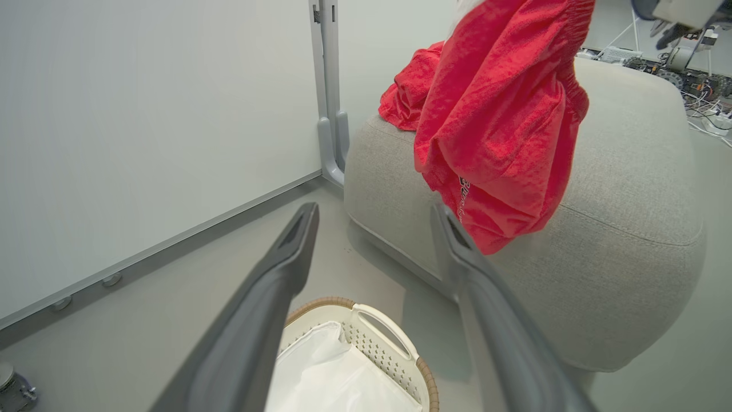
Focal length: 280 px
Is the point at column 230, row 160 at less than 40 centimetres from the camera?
no
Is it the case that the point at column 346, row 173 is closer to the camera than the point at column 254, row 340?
no
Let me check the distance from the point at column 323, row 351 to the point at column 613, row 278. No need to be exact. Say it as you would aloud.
forty-one centimetres
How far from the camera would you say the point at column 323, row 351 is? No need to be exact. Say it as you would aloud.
forty-four centimetres
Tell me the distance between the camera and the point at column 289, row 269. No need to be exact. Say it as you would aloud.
eight centimetres
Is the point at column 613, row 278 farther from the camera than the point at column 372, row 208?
no
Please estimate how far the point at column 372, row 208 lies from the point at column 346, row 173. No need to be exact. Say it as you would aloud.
ten centimetres
